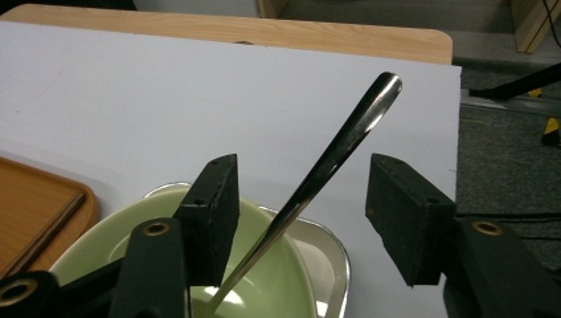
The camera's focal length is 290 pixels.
> Given the spot at pixel (483, 248) and the bowl located at (278, 272), return the one farther from the camera.
the bowl located at (278, 272)
> Q: distance between the spot at pixel (16, 85) and the bowl located at (278, 272)?
approx. 420mm
> distance from the spot at pixel (163, 25) to the spot at pixel (155, 225)?
approx. 451mm
